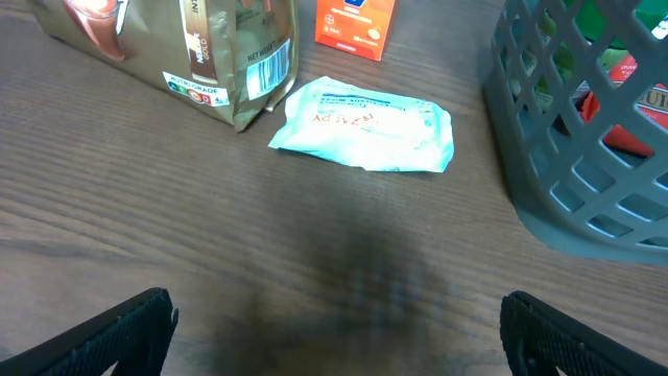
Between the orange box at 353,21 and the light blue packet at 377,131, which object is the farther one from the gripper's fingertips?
orange box

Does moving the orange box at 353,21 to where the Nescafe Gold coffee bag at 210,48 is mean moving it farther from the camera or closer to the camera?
closer

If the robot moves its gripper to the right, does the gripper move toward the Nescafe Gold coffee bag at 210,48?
No

